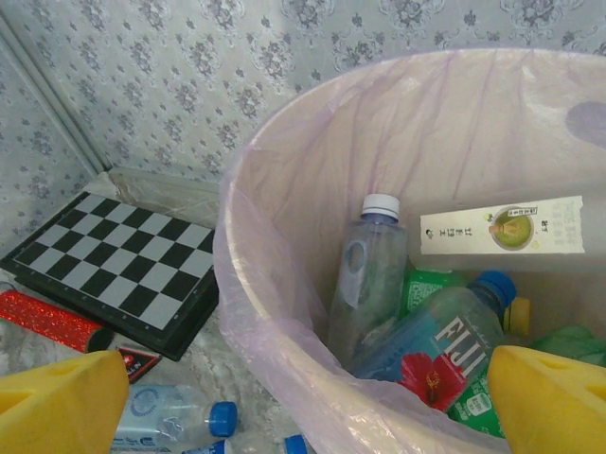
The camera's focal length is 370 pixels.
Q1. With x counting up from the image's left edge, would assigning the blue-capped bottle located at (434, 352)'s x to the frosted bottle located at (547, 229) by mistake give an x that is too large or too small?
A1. too small

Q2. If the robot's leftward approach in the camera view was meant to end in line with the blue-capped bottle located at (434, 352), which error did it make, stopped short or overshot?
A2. overshot

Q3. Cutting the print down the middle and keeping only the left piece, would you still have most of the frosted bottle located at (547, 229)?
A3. no

